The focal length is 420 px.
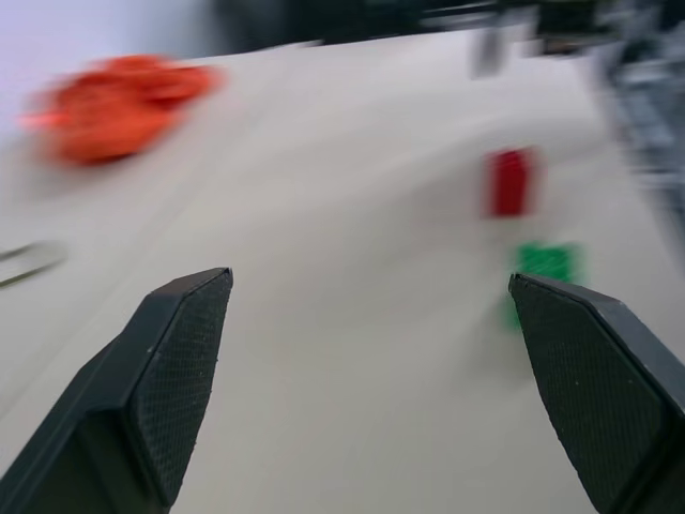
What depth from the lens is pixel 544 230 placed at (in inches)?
11.53

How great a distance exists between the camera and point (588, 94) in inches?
17.95

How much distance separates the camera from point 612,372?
2.59 inches

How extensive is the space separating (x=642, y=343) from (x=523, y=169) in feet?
0.840

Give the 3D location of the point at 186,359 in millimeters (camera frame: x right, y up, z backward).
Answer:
(-27, -18, -73)

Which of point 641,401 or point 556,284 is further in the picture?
point 556,284

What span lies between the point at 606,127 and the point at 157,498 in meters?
0.460

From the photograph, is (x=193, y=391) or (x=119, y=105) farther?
(x=119, y=105)

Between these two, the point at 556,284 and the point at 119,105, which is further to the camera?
the point at 119,105

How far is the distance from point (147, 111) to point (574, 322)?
595 millimetres

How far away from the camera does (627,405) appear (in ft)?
0.206

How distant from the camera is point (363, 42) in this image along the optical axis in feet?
2.629

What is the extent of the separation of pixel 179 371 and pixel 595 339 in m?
0.069

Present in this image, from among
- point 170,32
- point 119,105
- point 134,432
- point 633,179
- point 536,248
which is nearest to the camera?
point 134,432

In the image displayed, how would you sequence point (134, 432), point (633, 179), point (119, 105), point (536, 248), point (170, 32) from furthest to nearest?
point (170, 32) > point (119, 105) > point (633, 179) > point (536, 248) > point (134, 432)

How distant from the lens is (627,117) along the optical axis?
0.405 m

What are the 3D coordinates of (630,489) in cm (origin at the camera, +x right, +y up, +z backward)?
(4.3, -3.5, -6.2)

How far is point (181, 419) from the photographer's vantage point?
71 millimetres

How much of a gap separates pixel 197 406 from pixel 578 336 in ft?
0.232

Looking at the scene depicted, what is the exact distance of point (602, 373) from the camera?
0.068 metres

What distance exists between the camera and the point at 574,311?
0.249 ft

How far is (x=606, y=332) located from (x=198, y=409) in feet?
0.240

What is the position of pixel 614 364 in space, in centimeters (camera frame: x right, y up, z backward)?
(4.3, -1.7, -6.5)
